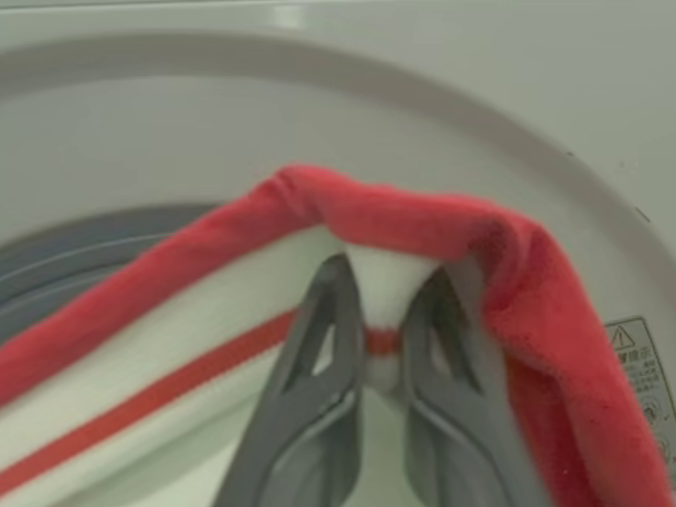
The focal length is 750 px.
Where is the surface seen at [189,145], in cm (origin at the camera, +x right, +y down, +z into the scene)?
(-4.7, -3.4, 24.0)

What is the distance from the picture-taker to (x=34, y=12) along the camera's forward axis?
8.58 inches

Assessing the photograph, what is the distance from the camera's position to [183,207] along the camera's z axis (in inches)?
9.63

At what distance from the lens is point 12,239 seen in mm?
242

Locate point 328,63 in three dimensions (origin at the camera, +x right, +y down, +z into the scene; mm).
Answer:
(-3, -59, 233)

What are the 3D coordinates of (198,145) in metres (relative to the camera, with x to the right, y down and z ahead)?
(-0.044, -0.034, 0.240)

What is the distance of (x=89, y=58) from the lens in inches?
8.89

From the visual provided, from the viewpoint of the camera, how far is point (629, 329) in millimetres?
284

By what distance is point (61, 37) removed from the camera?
219mm

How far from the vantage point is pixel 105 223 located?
9.58 inches

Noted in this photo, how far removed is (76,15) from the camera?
0.219 metres

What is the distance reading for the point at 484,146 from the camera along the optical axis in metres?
0.253
